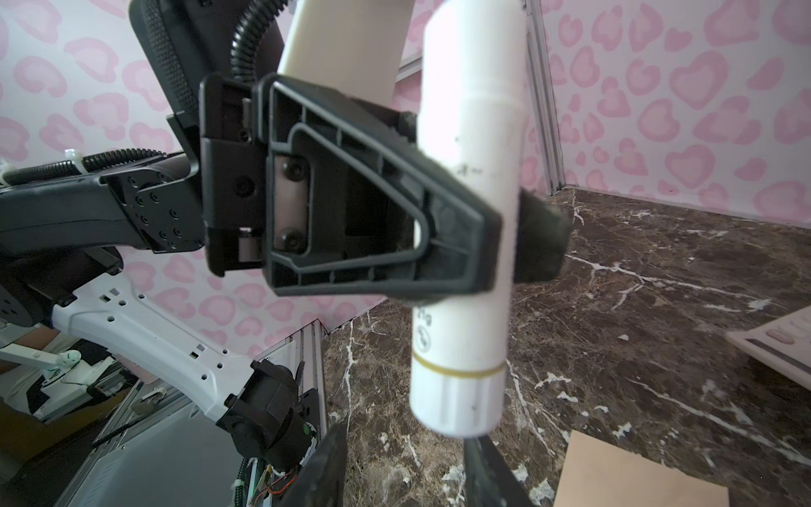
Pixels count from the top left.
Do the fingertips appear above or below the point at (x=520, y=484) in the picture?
above
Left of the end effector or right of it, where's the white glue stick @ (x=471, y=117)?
right
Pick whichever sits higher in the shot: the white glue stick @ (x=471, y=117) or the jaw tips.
the white glue stick @ (x=471, y=117)
